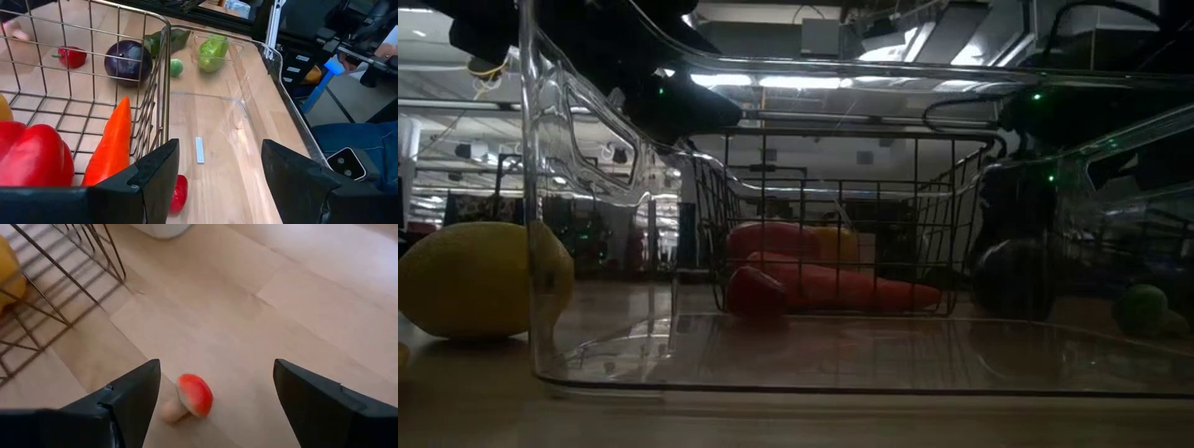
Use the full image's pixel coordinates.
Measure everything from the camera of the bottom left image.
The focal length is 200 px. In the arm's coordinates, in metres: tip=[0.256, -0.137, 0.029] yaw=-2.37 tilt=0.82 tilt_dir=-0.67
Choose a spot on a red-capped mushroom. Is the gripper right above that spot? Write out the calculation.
Red-capped mushroom: at (188, 397)
Spot straight below the gripper: (221, 385)
Gap right in the image: about -0.019 m
Gap up in the image: about -0.011 m
Image right, in the arm's axes = (cos(yaw), sin(yaw)) = (cos(-2.37), sin(-2.37)) = (-0.717, -0.697)
Image up, in the arm's axes = (-sin(yaw), cos(yaw)) = (0.697, -0.717)
Move = gap right * image right + gap up * image up = -0.019 * (-0.717, -0.697) + (-0.011) * (0.697, -0.717) = (0.006, 0.021) m
Target = tip + move = (0.256, -0.137) + (0.006, 0.021) = (0.262, -0.116) m
Distance to move = sqrt(0.006^2 + 0.021^2) = 0.022 m
Lined up (within 0.02 m)? 0.022 >= 0.02, so no
